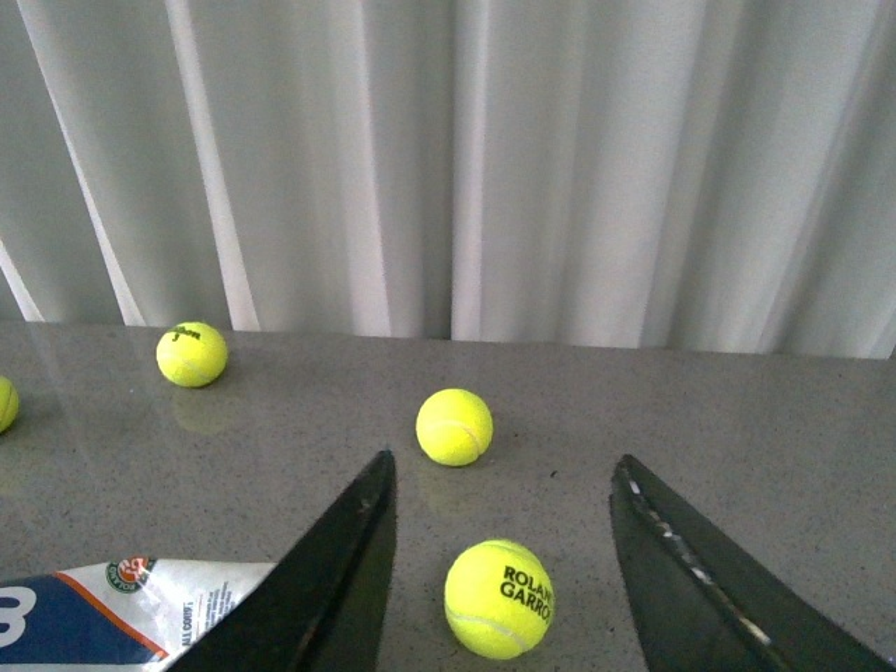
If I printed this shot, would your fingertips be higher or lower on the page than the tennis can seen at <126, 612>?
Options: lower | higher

higher

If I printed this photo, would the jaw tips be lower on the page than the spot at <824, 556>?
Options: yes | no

no

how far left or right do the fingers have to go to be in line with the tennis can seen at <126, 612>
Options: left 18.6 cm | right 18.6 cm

left 18.6 cm

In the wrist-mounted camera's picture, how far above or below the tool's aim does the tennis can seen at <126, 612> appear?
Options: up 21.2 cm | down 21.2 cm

down 21.2 cm

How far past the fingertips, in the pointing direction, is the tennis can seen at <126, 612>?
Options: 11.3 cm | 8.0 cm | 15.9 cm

11.3 cm

